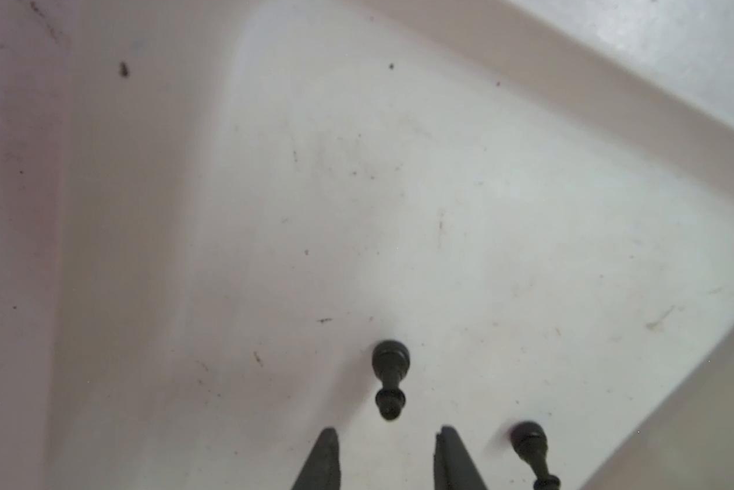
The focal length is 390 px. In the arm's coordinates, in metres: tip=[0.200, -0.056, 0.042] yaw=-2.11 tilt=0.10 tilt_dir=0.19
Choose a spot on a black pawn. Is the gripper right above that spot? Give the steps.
Black pawn: pixel (529, 438)
Spot straight below the gripper: (383, 405)
Error right in the picture ≈ 0.049 m
Error up in the picture ≈ -0.029 m
Picture right, in the arm's axes = (cos(yaw), sin(yaw)) = (cos(-2.11), sin(-2.11)) = (-0.513, -0.858)
Picture up, in the arm's axes = (-sin(yaw), cos(yaw)) = (0.858, -0.513)
Move = error right × picture right + error up × picture up = 0.049 × (-0.513, -0.858) + (-0.029) × (0.858, -0.513) = (-0.050, -0.027) m
Goal = tip + move = (0.200, -0.056) + (-0.050, -0.027) = (0.150, -0.083) m
Length of the move = √((-0.050)² + (-0.027)²) = 0.057 m
Lined up (within 0.02 m)? 0.057 ≥ 0.02, so no
